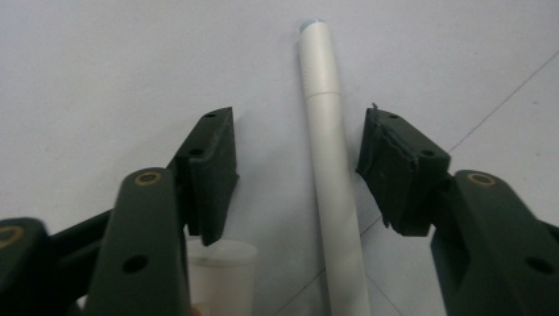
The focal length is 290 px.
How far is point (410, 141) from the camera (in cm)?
7.2
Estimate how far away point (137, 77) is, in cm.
10.8
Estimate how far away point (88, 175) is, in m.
0.104
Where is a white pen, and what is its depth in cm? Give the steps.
Location: (326, 178)
Edge pixels: (314, 172), (348, 167)
Size in pixels = sqrt((348 - 314)**2 + (172 - 167)**2) = 34 px
Actual size ~ 1.2 cm
Depth = focal length * actual size / size in pixels = 290 * 1.2 / 34 = 10.2 cm
